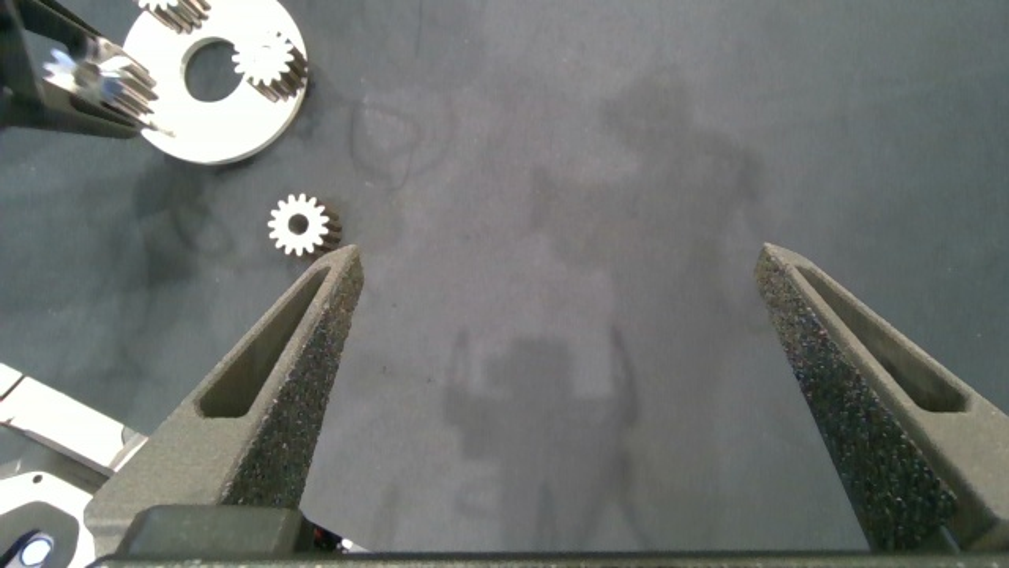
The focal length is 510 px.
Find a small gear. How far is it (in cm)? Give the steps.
Position in the image: (306, 234)
Edges: (268, 225), (339, 225)
Apparent span = 339 − 268 = 71 px
True span ≈ 4.6 cm
Distance from the camera = focal length × true span ÷ apparent span = 510 × 4.6 ÷ 71 = 33.0 cm
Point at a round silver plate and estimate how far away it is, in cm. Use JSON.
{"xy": [226, 128], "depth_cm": 37.0}
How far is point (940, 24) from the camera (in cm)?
36.2
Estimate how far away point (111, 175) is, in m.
0.381
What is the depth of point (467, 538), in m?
0.349
